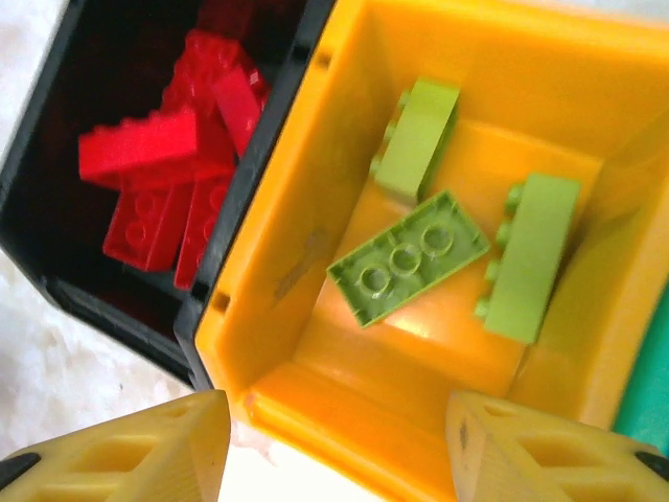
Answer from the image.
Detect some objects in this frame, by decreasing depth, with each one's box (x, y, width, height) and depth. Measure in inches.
1. red toy brick: [161, 29, 92, 88]; 8.6 in
2. red toy brick: [103, 184, 90, 88]; 8.6 in
3. red toy brick: [175, 177, 56, 112]; 8.2 in
4. red toy brick: [213, 66, 56, 91]; 7.8 in
5. black plastic bin: [0, 0, 334, 388]; 7.5 in
6. green toy brick: [327, 192, 163, 135]; 6.9 in
7. red toy brick: [79, 108, 156, 82]; 6.9 in
8. green toy brick: [370, 79, 89, 126]; 6.7 in
9. green toy brick: [476, 174, 104, 170]; 6.1 in
10. yellow plastic bin: [195, 0, 474, 500]; 5.5 in
11. green toy brick: [614, 283, 55, 173]; 4.0 in

